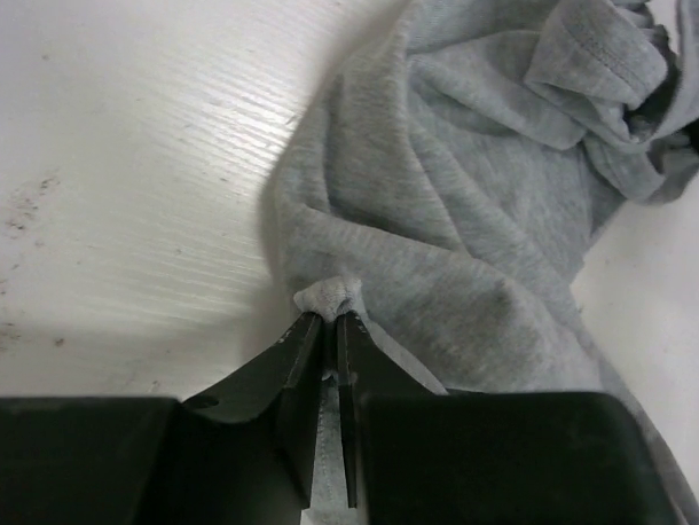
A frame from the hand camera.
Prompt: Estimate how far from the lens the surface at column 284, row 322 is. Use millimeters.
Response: Approx. 163 millimeters

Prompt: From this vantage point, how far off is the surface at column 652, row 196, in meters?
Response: Approx. 0.235 meters

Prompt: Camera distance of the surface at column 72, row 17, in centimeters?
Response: Approx. 11.9 centimeters

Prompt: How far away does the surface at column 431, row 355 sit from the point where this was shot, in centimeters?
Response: Approx. 15.6 centimeters

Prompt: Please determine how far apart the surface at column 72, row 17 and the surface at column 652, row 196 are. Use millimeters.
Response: Approx. 262 millimeters

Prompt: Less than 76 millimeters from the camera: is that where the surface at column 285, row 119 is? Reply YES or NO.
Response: NO

